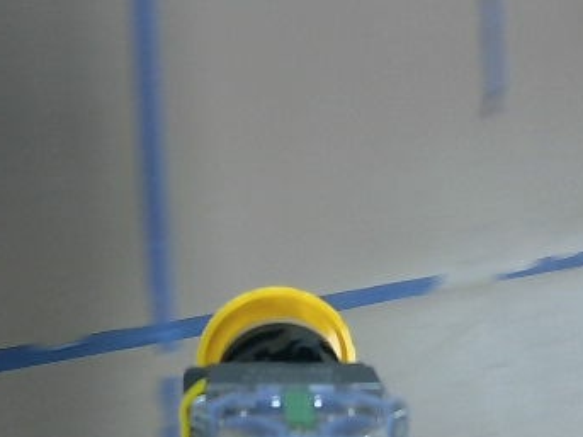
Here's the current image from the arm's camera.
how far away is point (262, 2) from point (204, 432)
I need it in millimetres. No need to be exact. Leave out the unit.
288
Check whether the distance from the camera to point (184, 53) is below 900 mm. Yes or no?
yes
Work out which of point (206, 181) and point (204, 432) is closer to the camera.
point (204, 432)
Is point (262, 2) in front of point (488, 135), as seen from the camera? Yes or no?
yes
